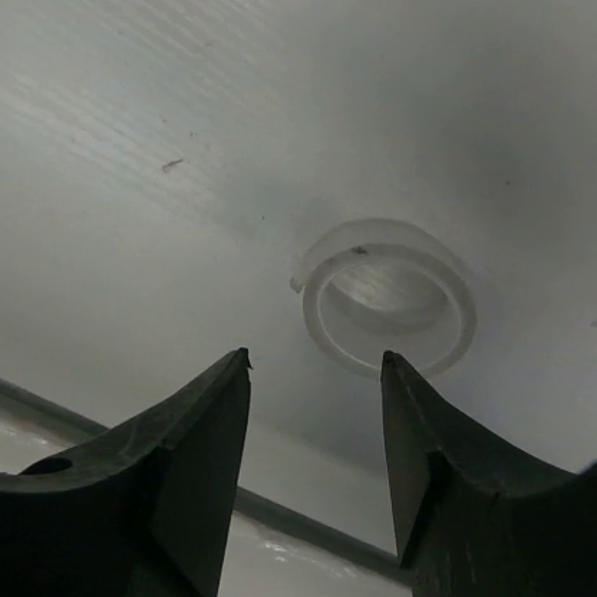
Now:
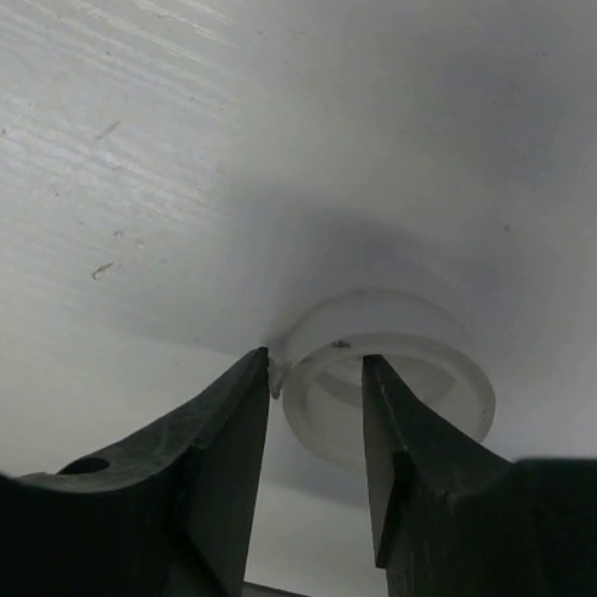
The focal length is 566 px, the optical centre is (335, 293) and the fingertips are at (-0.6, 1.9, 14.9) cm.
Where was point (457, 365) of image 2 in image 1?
[450, 286]
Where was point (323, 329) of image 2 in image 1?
[345, 241]
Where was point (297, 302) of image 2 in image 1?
[326, 218]
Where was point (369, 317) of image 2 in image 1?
[383, 237]
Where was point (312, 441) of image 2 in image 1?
[320, 337]
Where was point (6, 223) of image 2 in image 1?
[101, 107]
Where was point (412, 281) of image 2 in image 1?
[423, 218]
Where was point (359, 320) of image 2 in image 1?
[375, 238]
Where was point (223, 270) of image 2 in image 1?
[271, 181]
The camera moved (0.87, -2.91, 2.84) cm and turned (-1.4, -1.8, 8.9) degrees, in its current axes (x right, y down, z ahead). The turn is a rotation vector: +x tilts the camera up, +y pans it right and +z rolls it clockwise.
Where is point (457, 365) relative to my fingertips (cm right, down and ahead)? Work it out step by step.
Same point in image 1: (450, 286)
Lens distortion: small
Corrected for the turn = (450, 286) rotated by (1.4, 1.8, -8.9) degrees = (465, 253)
Shift in y = 253 - 365 = -112 px
Pixels from centre = 253 - 293 = -40 px
Depth = (focal length * move down - pixels from centre * move ahead) / shift = (566 * (-2.91) - (-40) * 2.84) / (-112) = (-1647.06 - (-113.6)) / (-112) = -1533.46 / (-112) = 13.7 cm
Right of the camera = (x - centre x) * depth / focal length = (457 - 335) * 13.7 / 566 = 3.0 cm
Down from the camera = (y - centre y) * depth / focal length = (365 - 293) * 13.7 / 566 = 1.7 cm
From the fingertips = (right, down, depth) - fingertips = (3.0, 1.7, 13.7) - (-0.6, 1.9, 14.9) = (3.6, -0.2, -1.2) cm
Is that point where the fingertips would close? maybe
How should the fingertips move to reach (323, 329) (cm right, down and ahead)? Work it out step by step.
Same point in image 1: (345, 241)
Lens distortion: small
Corrected for the turn = (345, 241) rotated by (1.4, 1.8, -8.9) degrees = (354, 225)
Shift in y = 225 - 329 = -104 px
Pixels from centre = 225 - 293 = -68 px
Depth = (focal length * move down - pixels from centre * move ahead) / shift = (566 * (-2.91) - (-68) * 2.84) / (-104) = (-1647.06 - (-193.12)) / (-104) = -1453.94 / (-104) = 14.0 cm
Right of the camera = (x - centre x) * depth / focal length = (323 - 335) * 14.0 / 566 = -0.3 cm
Down from the camera = (y - centre y) * depth / focal length = (329 - 293) * 14.0 / 566 = 0.9 cm
From the fingertips = (right, down, depth) - fingertips = (-0.3, 0.9, 14.0) - (-0.6, 1.9, 14.9) = (0.3, -1.0, -0.9) cm
Is that point where the fingertips would close? maybe
